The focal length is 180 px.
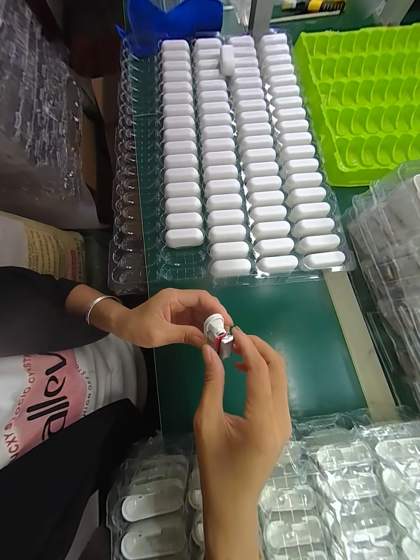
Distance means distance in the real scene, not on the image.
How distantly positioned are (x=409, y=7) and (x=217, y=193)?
2.138 ft

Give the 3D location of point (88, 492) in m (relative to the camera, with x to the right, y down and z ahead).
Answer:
(-0.116, 0.203, 0.171)

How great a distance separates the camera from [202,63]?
1.213 feet

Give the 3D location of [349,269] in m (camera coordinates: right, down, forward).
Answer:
(0.217, -0.017, 0.278)

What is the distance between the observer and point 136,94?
384 millimetres

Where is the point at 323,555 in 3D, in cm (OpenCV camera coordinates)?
(12.5, 30.5, 19.8)

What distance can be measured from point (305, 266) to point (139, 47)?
0.607 metres

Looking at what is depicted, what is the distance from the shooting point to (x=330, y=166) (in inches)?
12.84

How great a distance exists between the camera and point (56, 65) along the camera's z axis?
2.276 ft

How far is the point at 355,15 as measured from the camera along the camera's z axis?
61.6cm

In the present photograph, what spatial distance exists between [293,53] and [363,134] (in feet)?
0.834

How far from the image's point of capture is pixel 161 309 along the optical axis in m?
0.201

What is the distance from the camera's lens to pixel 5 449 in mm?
150

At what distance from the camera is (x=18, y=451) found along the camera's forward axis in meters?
0.155

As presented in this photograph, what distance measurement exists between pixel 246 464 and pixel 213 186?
0.350 meters

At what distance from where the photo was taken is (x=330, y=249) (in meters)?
0.289

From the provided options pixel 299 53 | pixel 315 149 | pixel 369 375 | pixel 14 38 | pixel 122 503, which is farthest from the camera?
pixel 14 38

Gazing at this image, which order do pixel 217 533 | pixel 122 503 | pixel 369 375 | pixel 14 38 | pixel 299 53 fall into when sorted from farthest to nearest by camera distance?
pixel 14 38, pixel 299 53, pixel 369 375, pixel 122 503, pixel 217 533

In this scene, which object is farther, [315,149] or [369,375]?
[315,149]

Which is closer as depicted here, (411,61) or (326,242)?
(326,242)

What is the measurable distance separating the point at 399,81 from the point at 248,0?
0.411 meters

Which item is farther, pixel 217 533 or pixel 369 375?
pixel 369 375

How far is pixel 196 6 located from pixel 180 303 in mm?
694
